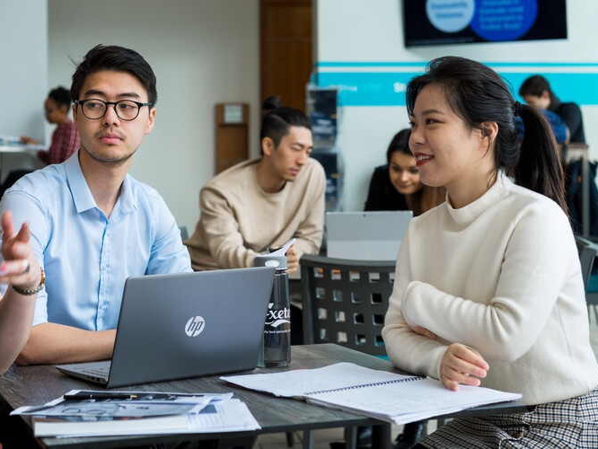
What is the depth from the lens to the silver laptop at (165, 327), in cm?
146.3
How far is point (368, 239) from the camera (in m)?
2.965
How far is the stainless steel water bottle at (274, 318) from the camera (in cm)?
164.2
